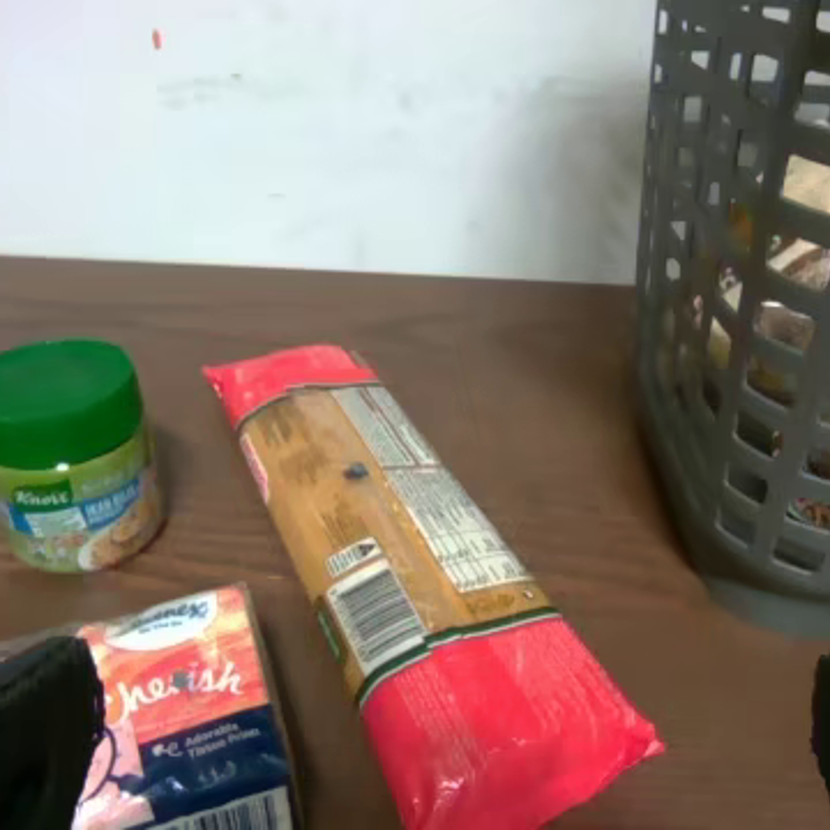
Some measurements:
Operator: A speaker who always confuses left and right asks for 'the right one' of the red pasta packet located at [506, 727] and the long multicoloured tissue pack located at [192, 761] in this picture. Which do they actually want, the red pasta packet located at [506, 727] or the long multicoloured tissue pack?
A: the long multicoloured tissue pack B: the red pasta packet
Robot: A
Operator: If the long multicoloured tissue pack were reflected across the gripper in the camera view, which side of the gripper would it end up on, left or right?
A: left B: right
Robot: B
